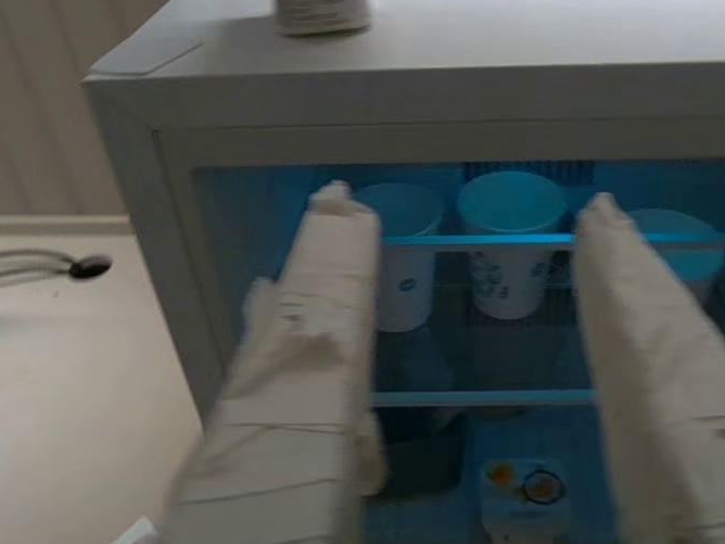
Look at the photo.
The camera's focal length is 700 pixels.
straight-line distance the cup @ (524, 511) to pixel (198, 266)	12.1 inches
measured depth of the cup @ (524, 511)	19.4 inches
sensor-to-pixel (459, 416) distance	21.5 inches
